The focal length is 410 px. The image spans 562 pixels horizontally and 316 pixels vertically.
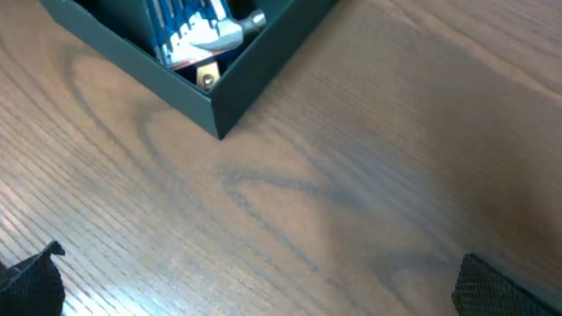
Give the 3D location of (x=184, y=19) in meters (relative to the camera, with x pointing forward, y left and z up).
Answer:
(0.354, 0.086, 0.122)

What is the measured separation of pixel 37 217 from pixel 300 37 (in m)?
0.267

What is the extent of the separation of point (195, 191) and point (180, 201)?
0.015m

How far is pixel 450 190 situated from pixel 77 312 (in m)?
0.307

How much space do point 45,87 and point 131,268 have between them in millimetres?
181

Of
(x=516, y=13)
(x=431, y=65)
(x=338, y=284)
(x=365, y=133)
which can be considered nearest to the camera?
(x=338, y=284)

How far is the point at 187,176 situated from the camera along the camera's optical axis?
339mm

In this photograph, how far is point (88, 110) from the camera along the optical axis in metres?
0.351

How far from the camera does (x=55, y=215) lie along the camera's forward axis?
0.321 m

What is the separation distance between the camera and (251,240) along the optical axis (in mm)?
327

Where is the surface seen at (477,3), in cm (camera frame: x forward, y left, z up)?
(41.5, -19.5, 15.4)

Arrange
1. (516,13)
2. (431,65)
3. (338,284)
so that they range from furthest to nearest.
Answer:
(516,13), (431,65), (338,284)

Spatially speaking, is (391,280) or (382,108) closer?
(391,280)

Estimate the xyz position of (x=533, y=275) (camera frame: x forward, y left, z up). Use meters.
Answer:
(0.333, -0.193, -0.090)

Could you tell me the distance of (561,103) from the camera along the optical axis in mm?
383

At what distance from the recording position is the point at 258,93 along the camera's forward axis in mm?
362

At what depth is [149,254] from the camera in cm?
31.7

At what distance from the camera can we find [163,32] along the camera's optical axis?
35.0cm

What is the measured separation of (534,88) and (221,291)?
32.9 cm

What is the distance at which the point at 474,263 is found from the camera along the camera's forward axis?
0.093 meters

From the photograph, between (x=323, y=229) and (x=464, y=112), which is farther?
(x=464, y=112)

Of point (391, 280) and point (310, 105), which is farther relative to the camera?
point (310, 105)

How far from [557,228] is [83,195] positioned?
38.3cm
